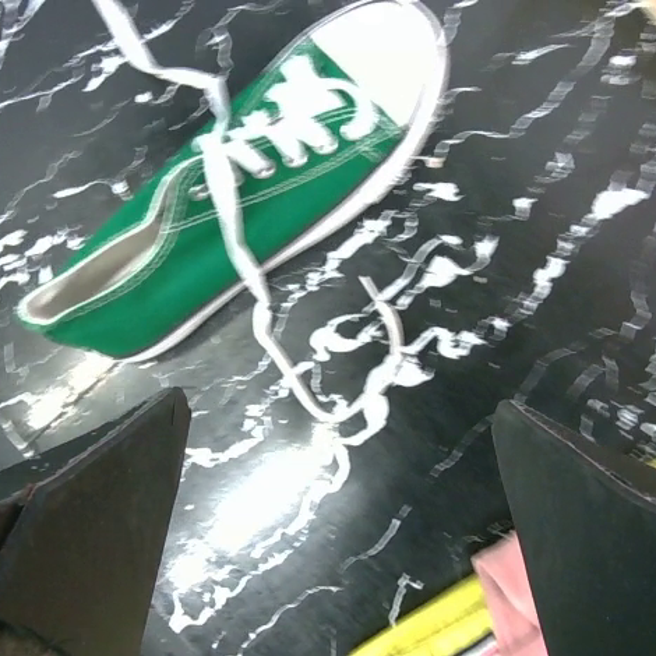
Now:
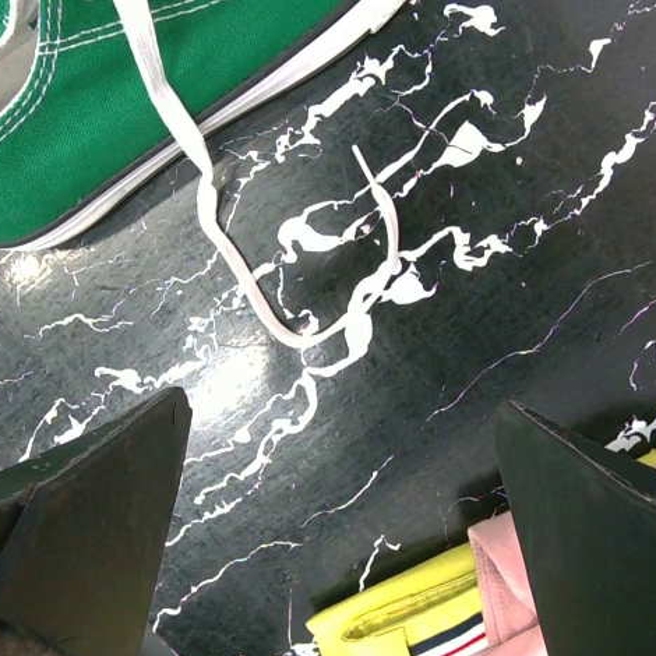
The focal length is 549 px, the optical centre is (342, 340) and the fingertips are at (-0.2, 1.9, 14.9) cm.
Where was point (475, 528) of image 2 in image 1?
[478, 556]
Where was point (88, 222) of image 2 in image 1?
[178, 339]
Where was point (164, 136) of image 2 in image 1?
[233, 278]
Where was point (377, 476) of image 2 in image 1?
[398, 524]
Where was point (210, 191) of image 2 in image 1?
[264, 314]
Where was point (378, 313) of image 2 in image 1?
[391, 394]
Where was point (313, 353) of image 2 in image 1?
[342, 427]
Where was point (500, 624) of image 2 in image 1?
[506, 634]
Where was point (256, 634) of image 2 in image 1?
out of view
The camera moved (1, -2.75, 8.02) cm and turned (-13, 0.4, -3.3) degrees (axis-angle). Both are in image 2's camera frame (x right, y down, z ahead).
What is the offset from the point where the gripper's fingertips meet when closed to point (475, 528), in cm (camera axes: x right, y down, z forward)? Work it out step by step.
In image 1: (478, 556)
Lens distortion: small
Corrected for the turn = (478, 556) rotated by (13, -0.4, 3.3) degrees = (457, 428)
Parallax in y = 428 - 528 = -100 px
Pixels from centre = 428 - 340 = 88 px
Depth = (focal length × move down - pixels from centre × move ahead) / parallax = (549 × (-2.75) - 88 × 8.02) / (-100) = (-1509.75 - 705.76) / (-100) = -2215.51 / (-100) = 22.2 cm
Right of the camera = (x - centre x) × depth / focal length = (475 - 342) × 22.2 / 549 = 5.4 cm
Down from the camera = (y - centre y) × depth / focal length = (528 - 340) × 22.2 / 549 = 7.6 cm
From the fingertips = (right, down, depth) - fingertips = (5.4, 7.6, 22.2) - (-0.2, 1.9, 14.9) = (5.6, 5.7, 7.3) cm
If I closed now, would that point be between the fingertips? no
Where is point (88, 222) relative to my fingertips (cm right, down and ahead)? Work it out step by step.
In image 1: (178, 339)
Lens distortion: small
Corrected for the turn = (178, 339) rotated by (13, -0.4, 3.3) degrees = (173, 202)
Parallax in x = 173 - 88 = 85 px
Pixels from centre = 173 - 342 = -169 px
Depth = (focal length × move right - pixels from centre × move ahead) / parallax = (549 × 1 - (-169) × 8.02) / 85 = (549 - (-1355.38)) / 85 = 1904.38 / 85 = 22.4 cm
Right of the camera = (x - centre x) × depth / focal length = (88 - 342) × 22.4 / 549 = -10.4 cm
Down from the camera = (y - centre y) × depth / focal length = (222 - 340) × 22.4 / 549 = -4.8 cm
From the fingertips = (right, down, depth) - fingertips = (-10.4, -4.8, 22.4) - (-0.2, 1.9, 14.9) = (-10.2, -6.7, 7.5) cm
If I closed now, would that point be between the fingertips? no
